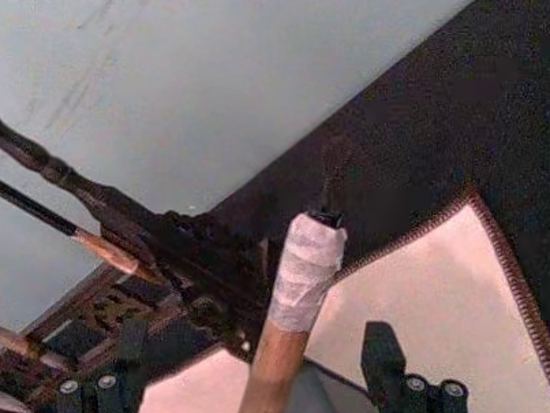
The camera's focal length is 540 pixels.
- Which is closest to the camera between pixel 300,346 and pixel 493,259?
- Pixel 300,346 sits closer.
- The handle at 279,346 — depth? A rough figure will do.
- That's 151 millimeters.
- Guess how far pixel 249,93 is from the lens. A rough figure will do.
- Looks like 411 millimeters.
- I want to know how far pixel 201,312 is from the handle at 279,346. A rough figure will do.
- That's roughly 138 millimeters.
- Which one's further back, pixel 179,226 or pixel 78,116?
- Pixel 78,116, by depth.
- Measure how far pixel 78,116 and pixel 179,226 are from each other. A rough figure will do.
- About 184 millimeters, straight-line.
